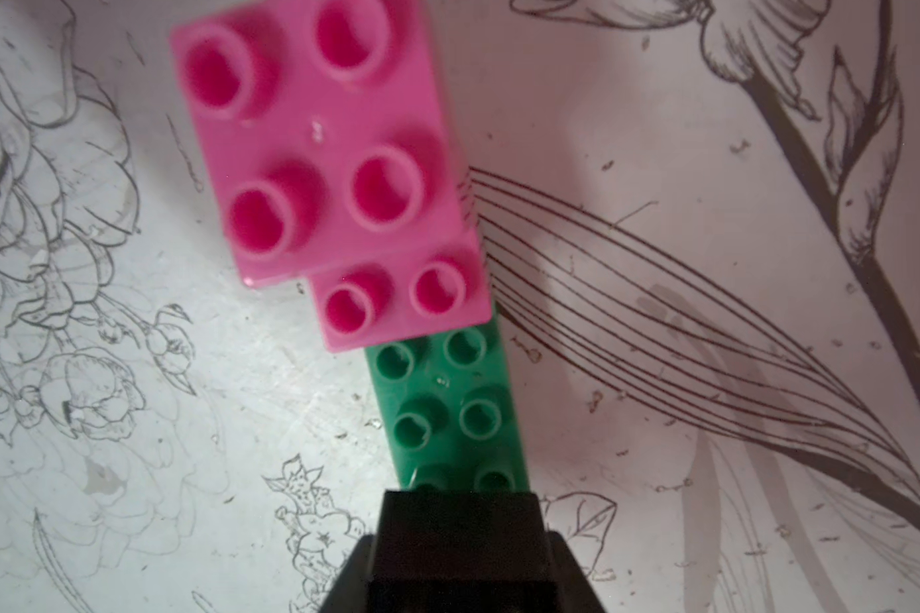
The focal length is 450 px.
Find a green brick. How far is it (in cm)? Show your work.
Position in the image: (441, 378)
Edges: (386, 432), (512, 403)
Size in the image = √((512 − 386)² + (432 − 403)²) = 129 px
Real size ≈ 3.0 cm
Depth = focal length × real size ÷ size in the image = 450 × 3.0 ÷ 129 = 10.5 cm
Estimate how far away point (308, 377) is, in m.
0.13
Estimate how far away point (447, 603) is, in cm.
7.7
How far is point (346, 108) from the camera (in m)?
0.05
